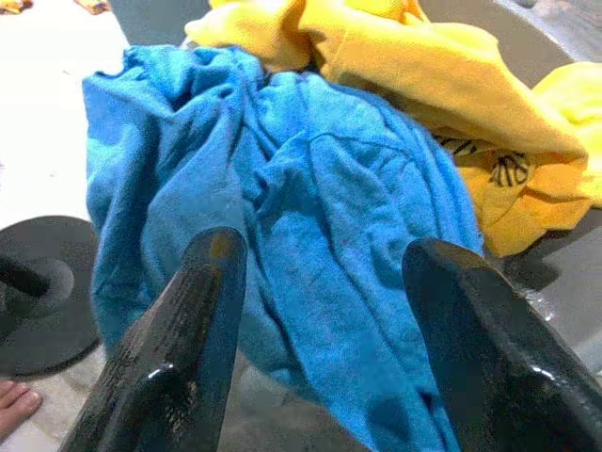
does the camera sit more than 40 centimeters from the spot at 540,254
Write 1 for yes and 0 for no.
0

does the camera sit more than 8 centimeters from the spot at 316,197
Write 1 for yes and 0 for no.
1

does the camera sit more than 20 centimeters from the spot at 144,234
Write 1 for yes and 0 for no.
0

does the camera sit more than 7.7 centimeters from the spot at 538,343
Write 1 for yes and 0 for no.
0

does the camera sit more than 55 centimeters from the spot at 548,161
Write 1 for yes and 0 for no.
0

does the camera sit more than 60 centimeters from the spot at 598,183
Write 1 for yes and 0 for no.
0

